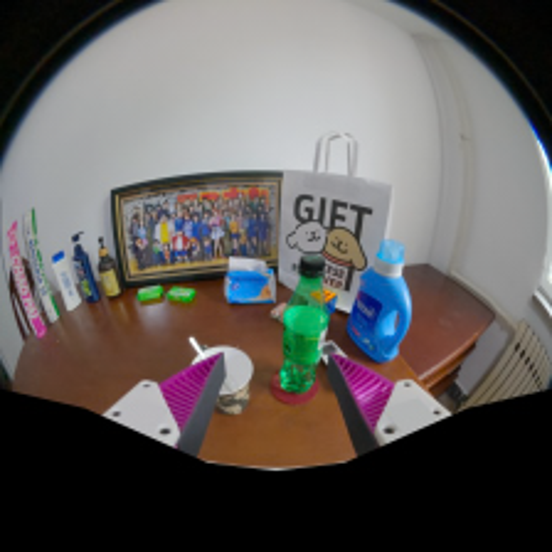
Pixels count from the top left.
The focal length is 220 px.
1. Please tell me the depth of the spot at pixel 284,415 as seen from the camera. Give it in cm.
30.5cm or so.
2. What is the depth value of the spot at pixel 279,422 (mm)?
Approximately 293mm.
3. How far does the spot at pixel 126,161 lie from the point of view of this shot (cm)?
Maybe 52.7cm.
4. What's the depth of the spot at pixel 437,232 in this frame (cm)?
About 100.3cm.
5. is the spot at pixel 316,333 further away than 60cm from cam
No
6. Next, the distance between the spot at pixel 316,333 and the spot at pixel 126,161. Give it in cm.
The distance is about 78.6cm.
